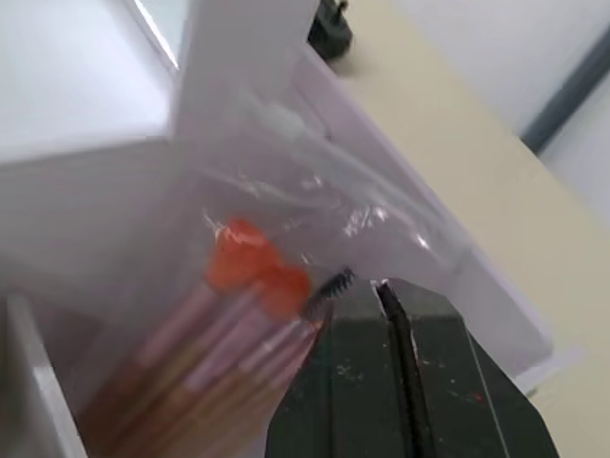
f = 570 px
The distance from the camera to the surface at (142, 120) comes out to 0.174 meters.
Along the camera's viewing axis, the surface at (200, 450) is 0.209 meters out.
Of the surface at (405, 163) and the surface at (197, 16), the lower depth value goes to the surface at (197, 16).
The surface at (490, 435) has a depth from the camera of 0.059 meters.
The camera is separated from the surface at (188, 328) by 0.193 meters.
